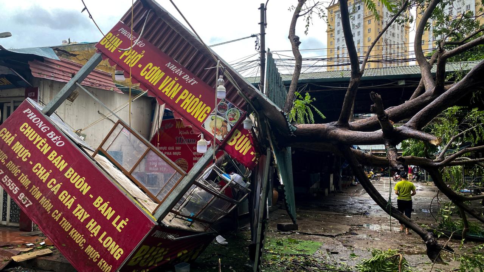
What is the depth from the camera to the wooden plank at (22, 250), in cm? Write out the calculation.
Edges: (13, 249), (32, 249)
Real size across the line of sight ~ 35.4 cm
Size in pixels = 32 - 13 = 19 px
Focal length ~ 320 px
Distance from the camera = focal length * real size / size in pixels = 320 * 35.4 / 19 = 596.2 cm
